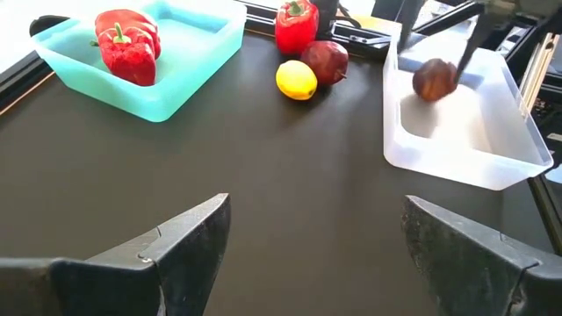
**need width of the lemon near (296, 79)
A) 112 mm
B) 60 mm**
B) 60 mm

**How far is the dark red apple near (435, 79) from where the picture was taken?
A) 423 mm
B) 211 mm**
A) 423 mm

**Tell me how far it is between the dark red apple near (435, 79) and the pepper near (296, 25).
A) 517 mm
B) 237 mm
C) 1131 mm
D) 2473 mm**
B) 237 mm

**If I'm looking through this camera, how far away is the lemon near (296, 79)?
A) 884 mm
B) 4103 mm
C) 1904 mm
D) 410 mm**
D) 410 mm

